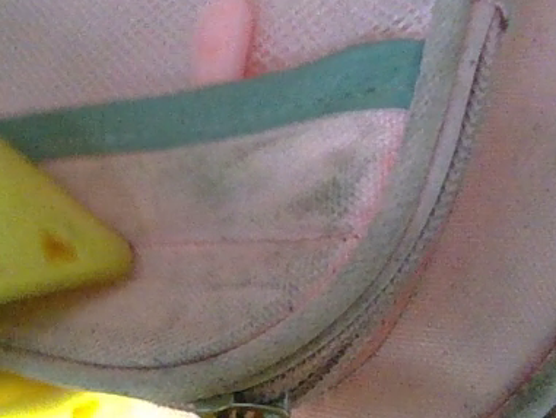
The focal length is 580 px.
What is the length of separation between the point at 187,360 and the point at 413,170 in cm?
4.3

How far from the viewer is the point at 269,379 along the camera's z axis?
85 millimetres

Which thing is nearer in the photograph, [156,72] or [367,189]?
[367,189]

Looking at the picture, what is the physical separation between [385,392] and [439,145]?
4.5 centimetres

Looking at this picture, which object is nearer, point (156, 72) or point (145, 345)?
point (145, 345)

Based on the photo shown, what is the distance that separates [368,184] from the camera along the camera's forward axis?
8.8cm

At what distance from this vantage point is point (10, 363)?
0.296 ft

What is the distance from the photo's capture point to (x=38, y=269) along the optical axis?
0.086 m

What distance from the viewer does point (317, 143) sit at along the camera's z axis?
9.2 cm

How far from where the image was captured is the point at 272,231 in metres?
0.092

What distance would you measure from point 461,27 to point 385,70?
1.2cm

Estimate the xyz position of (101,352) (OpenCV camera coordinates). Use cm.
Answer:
(-2.8, 2.3, 8.8)

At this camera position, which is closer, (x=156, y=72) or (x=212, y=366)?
(x=212, y=366)

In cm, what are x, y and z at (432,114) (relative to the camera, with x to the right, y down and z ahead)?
(2.2, -1.3, 8.7)

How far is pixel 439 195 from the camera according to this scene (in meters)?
0.088

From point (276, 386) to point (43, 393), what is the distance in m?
0.040

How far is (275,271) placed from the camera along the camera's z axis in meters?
0.089

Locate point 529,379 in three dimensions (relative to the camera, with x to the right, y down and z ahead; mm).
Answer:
(41, 28, 97)

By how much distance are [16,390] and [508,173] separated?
0.090 m

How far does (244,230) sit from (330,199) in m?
0.015

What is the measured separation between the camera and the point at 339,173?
90 mm
